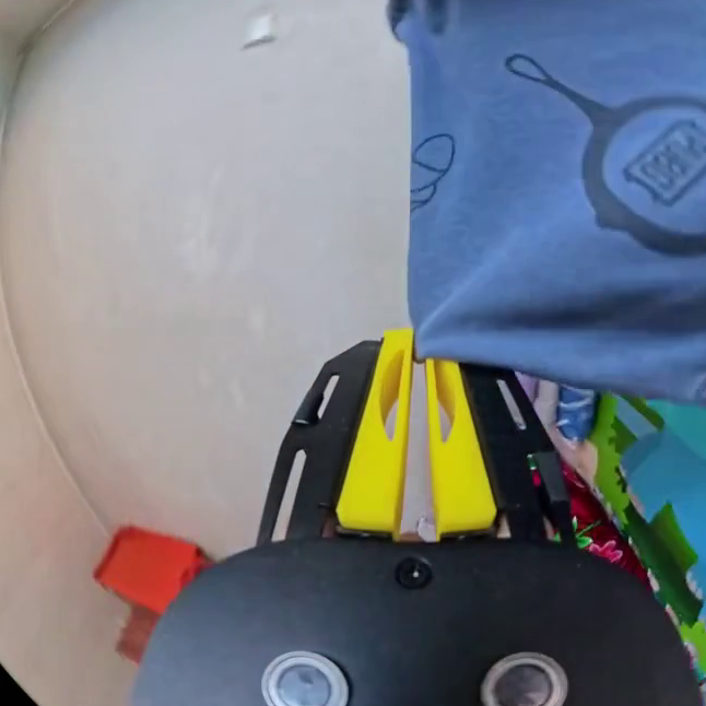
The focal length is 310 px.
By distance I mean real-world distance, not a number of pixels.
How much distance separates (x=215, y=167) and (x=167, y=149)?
23.1 cm

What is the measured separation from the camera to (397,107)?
0.71m

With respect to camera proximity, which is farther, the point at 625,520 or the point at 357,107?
the point at 357,107

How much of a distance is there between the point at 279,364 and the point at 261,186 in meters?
0.56

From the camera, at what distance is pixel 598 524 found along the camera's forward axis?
0.43 metres

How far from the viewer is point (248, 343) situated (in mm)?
1017

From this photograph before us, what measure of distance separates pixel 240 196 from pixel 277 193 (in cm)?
12.1

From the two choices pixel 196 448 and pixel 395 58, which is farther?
pixel 196 448

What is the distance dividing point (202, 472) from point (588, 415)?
4.557ft

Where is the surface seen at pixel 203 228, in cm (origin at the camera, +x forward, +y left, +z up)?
(90.8, 49.7, 38.1)

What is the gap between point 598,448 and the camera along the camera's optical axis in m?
0.51

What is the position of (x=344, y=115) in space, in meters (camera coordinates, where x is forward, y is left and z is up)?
(0.738, 0.057, 0.677)

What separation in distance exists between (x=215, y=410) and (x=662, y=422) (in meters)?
1.29

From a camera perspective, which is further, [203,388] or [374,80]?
[203,388]

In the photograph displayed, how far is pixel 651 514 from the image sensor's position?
314 mm

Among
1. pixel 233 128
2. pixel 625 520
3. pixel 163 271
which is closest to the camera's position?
pixel 625 520

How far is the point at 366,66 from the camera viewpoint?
672mm

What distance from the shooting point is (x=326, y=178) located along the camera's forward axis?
811mm

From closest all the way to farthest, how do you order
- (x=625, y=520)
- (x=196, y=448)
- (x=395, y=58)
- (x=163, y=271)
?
1. (x=625, y=520)
2. (x=395, y=58)
3. (x=163, y=271)
4. (x=196, y=448)

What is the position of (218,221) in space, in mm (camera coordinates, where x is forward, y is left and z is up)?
(895, 443, 400)

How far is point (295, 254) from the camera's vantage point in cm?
89.9

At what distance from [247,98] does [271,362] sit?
2.801 ft

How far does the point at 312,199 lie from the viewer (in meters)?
0.84
